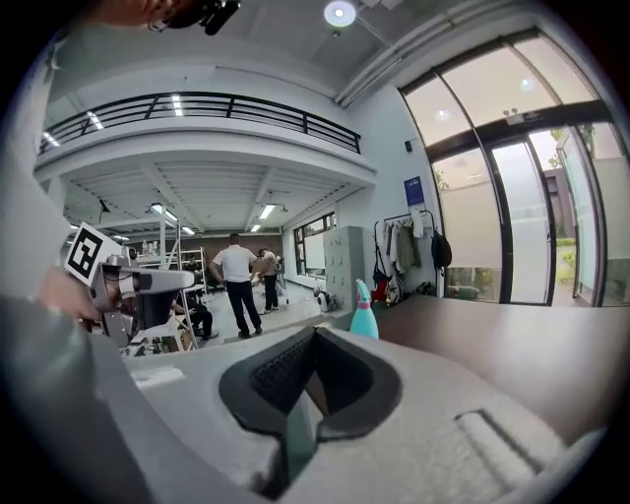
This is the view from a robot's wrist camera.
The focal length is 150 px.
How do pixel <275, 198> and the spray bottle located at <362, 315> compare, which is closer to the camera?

The spray bottle located at <362, 315> is the nearer one.

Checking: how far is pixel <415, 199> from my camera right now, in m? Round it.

Somewhere near 1.99 m.

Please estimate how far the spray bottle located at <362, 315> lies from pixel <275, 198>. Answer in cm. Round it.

Around 367 cm.

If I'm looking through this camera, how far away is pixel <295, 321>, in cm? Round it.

Roughly 268 cm from the viewpoint.

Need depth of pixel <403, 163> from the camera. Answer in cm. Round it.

Looks like 206 cm.

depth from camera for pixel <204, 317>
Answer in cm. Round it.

It's about 201 cm away.

